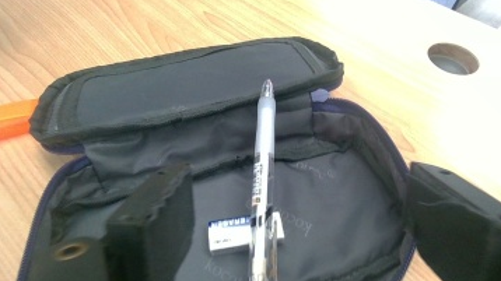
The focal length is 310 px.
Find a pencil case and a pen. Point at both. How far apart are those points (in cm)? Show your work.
Pencil case: at (146, 113), depth ≈ 20.1 cm
Pen: at (2, 122), depth ≈ 21.7 cm
Difference across the image ≈ 11.1 cm
Depth difference = 21.7 − 20.1 = 1.6 cm
Straight-line distance = √(difference across the image² + depth difference²) = √(11.1² + 1.6²) = 11.2 cm
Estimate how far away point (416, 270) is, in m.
0.185
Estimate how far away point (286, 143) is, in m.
0.223
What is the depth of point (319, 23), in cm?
32.5
